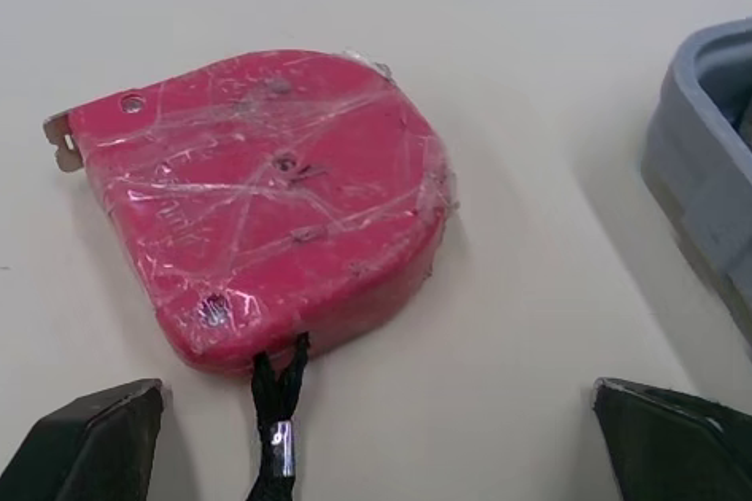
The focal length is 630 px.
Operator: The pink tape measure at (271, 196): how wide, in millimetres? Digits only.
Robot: 56
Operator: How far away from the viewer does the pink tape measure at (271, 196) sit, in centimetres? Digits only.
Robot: 10.2
